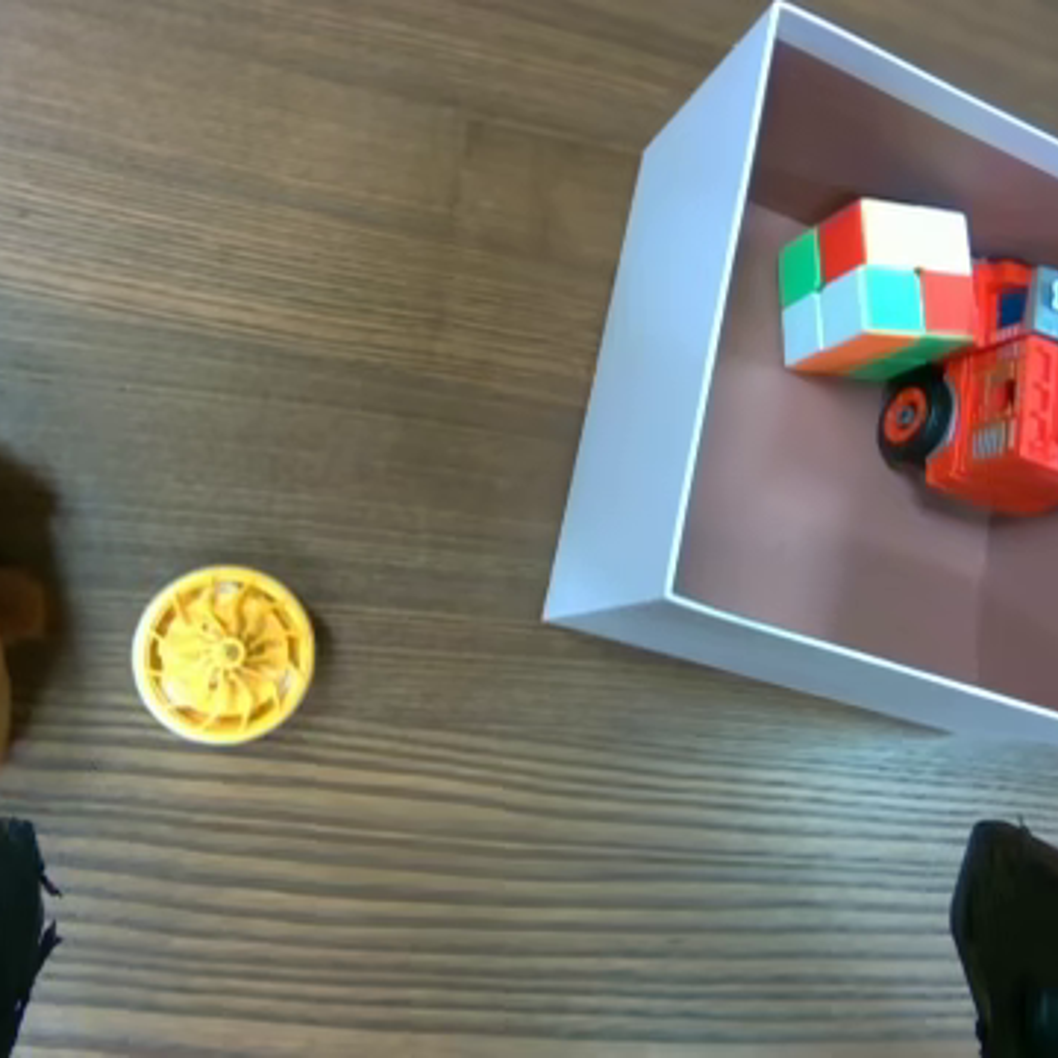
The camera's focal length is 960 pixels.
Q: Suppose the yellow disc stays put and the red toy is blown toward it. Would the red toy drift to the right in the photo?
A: No.
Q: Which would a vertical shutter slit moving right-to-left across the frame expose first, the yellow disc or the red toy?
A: The red toy.
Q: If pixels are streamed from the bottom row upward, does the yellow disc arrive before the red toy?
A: Yes.
